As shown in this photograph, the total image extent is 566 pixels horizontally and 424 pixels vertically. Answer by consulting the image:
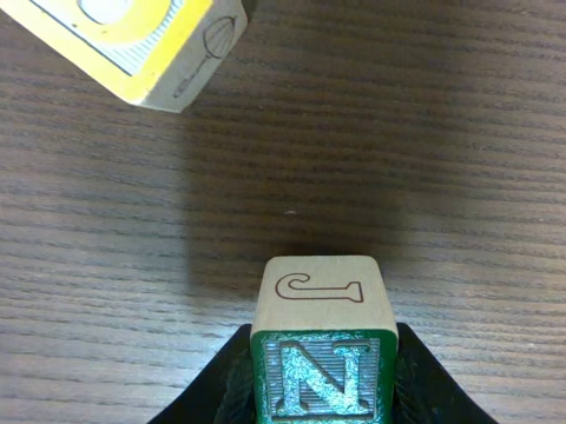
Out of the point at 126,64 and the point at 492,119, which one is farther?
the point at 492,119

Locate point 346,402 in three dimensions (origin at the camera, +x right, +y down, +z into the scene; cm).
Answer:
(1.3, 4.0, 7.9)

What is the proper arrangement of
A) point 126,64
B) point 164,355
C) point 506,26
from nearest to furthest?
point 126,64 → point 506,26 → point 164,355

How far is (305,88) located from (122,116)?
0.157ft

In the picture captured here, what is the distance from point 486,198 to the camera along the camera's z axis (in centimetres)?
10.4

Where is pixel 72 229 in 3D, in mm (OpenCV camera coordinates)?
(-57, 5, 108)

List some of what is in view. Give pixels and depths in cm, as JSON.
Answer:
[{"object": "yellow block", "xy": [131, 47], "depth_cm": 7.0}]

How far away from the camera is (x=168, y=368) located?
0.381 feet

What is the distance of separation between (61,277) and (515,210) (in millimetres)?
129

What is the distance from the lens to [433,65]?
97 mm

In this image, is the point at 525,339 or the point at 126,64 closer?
the point at 126,64

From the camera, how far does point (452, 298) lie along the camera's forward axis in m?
0.110

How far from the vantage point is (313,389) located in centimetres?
7.8

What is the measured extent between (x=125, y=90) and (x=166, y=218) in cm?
4.3

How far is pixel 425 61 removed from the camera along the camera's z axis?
9.7cm

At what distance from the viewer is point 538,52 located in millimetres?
95

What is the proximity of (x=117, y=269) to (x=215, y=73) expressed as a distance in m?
0.060

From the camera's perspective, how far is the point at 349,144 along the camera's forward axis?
0.102m
